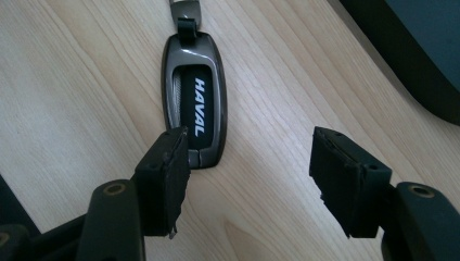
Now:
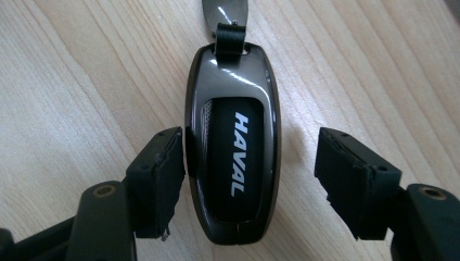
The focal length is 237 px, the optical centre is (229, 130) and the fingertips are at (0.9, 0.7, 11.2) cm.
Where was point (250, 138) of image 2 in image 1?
[206, 95]
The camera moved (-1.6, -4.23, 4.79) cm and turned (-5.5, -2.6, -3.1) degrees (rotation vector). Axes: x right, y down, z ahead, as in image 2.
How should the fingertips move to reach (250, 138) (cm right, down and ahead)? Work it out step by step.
Same point in image 1: (206, 95)
Lens distortion: small
Without the rotation = (206, 95) rotated by (5.5, 2.6, 3.1) degrees = (219, 71)
Parallax in y = 71 - 138 = -67 px
Pixels from centre = 71 - 130 = -59 px
Depth = (focal length · move down - pixels from centre · move ahead) / parallax = (237 · (-4.23) - (-59) · 4.79) / (-67) = (-1002.51 - (-282.61)) / (-67) = -719.9 / (-67) = 10.7 cm
Right of the camera = (x - centre x) · depth / focal length = (250 - 229) · 10.7 / 237 = 0.9 cm
Down from the camera = (y - centre y) · depth / focal length = (138 - 130) · 10.7 / 237 = 0.4 cm
From the fingertips = (right, down, depth) - fingertips = (0.9, 0.4, 10.7) - (0.9, 0.7, 11.2) = (0.0, -0.3, -0.5) cm
Is that point where the fingertips would close? yes
